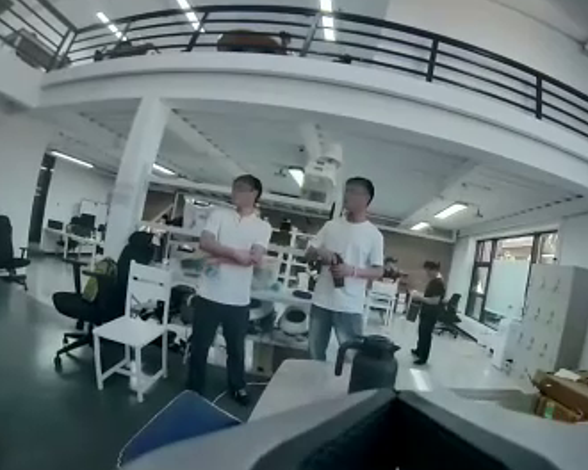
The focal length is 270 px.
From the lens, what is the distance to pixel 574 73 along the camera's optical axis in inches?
75.16

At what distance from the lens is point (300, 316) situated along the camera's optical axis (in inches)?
94.11

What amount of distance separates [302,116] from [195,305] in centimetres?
177.7

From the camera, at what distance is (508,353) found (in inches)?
115.80

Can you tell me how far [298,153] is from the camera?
4.15 m

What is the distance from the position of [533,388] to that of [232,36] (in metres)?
5.60

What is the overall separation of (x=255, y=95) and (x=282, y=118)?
0.33 meters

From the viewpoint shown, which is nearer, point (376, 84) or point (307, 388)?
point (307, 388)

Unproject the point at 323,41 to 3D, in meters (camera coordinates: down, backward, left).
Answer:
(-1.998, -2.538, -0.174)

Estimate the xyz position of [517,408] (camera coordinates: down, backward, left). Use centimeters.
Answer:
(186.2, -180.4, -219.5)

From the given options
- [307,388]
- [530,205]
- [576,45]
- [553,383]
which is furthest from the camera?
[530,205]

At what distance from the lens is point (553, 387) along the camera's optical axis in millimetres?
1185

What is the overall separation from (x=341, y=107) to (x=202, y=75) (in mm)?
1401

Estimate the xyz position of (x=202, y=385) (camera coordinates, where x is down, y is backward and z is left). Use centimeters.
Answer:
(99.7, -176.4, 68.2)

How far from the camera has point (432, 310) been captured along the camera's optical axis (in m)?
3.31

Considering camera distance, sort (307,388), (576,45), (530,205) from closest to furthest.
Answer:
(307,388) < (576,45) < (530,205)

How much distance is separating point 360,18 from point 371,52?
0.41 m

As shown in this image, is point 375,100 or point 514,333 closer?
point 375,100

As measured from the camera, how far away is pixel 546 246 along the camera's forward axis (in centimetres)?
313.1

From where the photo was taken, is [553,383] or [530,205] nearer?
[553,383]

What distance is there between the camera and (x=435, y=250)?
4.81m

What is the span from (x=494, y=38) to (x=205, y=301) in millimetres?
3926

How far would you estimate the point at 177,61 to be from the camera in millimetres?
2512
